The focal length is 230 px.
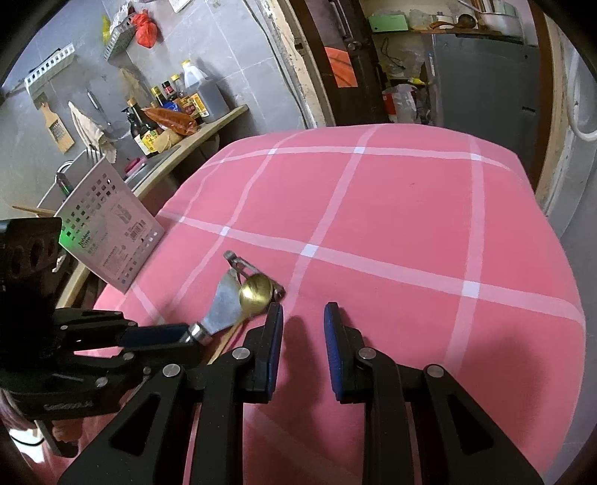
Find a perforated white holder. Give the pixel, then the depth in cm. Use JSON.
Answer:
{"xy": [108, 231], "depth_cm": 19.6}

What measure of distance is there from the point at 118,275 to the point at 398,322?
291mm

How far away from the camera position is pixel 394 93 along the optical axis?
1.066 m

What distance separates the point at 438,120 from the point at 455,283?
1.079 meters

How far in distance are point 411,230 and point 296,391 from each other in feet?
0.365

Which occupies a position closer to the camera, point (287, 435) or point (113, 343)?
point (287, 435)

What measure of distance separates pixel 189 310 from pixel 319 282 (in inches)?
4.27

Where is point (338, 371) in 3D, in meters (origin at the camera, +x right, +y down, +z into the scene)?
(0.013, 0.040, 0.068)

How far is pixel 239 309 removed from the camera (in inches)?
5.55

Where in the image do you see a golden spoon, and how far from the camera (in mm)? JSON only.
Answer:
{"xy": [255, 293], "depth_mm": 135}

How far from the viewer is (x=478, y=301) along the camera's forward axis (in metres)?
0.087

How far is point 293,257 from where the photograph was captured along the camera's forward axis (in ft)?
0.509

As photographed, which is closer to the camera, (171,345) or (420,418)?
(420,418)

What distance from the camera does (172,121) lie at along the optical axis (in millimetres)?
572

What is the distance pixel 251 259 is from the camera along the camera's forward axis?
171 millimetres

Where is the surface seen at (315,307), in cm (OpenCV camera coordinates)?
(0.9, 3.2, 12.6)

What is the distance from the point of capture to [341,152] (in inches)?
7.57

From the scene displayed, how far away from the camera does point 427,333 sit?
0.092m

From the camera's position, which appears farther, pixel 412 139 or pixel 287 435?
pixel 412 139
